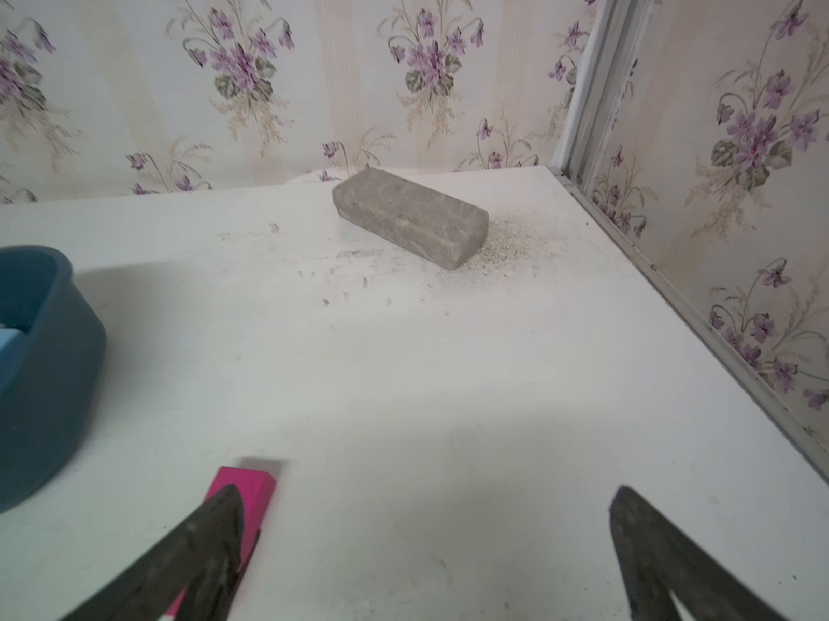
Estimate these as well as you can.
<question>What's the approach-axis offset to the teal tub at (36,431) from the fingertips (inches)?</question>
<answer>3.0</answer>
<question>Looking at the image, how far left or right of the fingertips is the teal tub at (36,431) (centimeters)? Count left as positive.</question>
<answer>+21.0</answer>
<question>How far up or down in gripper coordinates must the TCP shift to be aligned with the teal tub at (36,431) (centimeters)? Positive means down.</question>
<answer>+5.1</answer>
